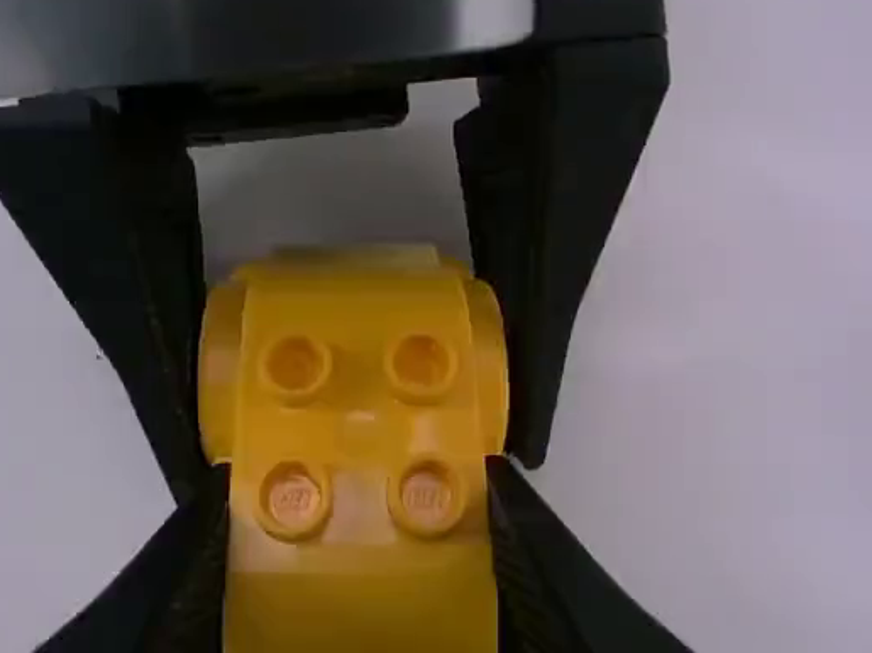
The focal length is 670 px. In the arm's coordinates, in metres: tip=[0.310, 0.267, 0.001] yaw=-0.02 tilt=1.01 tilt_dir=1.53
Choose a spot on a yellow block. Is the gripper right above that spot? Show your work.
Yellow block: pixel (354, 366)
Spot straight below the gripper: (367, 498)
Offset right in the image ≈ -0.001 m
Offset up in the image ≈ 0.013 m
Image right, in the arm's axes = (cos(yaw), sin(yaw)) = (cos(-0.02), sin(-0.02)) = (1.000, -0.020)
Image up, in the arm's axes = (-sin(yaw), cos(yaw)) = (0.020, 1.000)
Move = offset right · image right + offset up · image up = -0.001 · (1.000, -0.020) + 0.013 · (0.020, 1.000) = (-0.001, 0.013) m
Target = tip + move = (0.310, 0.267) + (-0.001, 0.013) = (0.309, 0.280) m
Length of the move = √((-0.001)² + 0.013²) = 0.013 m
Lined up (within 0.02 m)? 0.013 < 0.02, so yes
